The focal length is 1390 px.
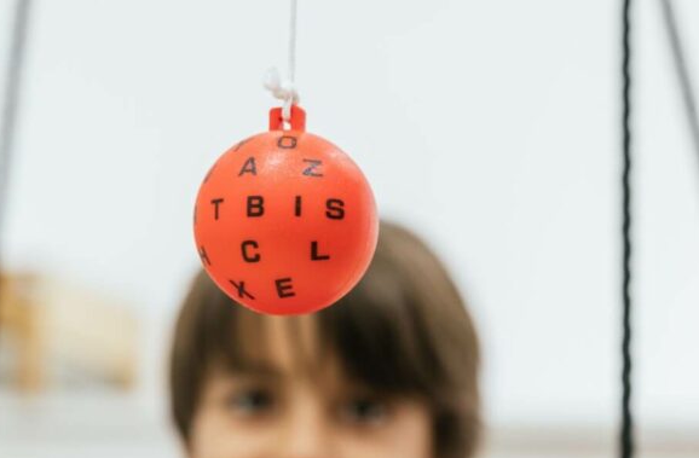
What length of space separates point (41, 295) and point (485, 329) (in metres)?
0.54

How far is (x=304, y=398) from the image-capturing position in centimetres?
75

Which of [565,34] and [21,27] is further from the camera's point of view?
[565,34]

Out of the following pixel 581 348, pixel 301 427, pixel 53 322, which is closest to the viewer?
pixel 301 427

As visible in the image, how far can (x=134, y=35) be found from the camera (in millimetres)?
1740

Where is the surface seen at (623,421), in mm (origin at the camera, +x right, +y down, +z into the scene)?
(100, 70, 513)

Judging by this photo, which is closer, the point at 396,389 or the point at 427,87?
the point at 396,389

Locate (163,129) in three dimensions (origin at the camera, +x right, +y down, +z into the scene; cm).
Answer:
(-23, -12, 174)

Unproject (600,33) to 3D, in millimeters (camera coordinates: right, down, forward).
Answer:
(296, -231, 1677)

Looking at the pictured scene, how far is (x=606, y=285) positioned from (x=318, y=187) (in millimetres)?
1245

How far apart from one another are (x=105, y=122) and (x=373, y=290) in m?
1.06

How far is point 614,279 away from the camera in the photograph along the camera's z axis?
1612 millimetres

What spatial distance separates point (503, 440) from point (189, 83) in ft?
2.26

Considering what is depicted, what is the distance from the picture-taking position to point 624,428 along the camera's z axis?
0.51 m

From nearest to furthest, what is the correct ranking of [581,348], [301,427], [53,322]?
[301,427], [53,322], [581,348]

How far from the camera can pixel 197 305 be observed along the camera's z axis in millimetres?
793

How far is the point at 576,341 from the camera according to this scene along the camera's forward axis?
1627 mm

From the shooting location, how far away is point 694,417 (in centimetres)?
127

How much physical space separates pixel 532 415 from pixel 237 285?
35.0 inches

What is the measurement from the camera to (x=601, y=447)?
1.23 m

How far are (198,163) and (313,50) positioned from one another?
239 mm

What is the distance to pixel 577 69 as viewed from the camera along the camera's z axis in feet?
5.46
